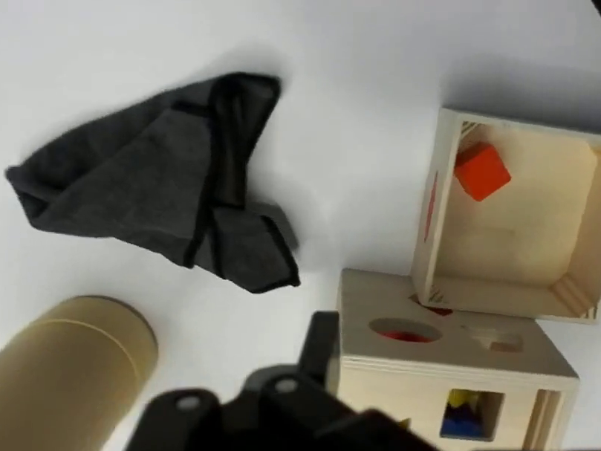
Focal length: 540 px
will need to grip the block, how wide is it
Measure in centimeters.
3.4
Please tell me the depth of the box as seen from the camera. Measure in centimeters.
40.9
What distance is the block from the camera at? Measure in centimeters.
38.8
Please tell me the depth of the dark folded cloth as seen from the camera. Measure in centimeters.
35.4
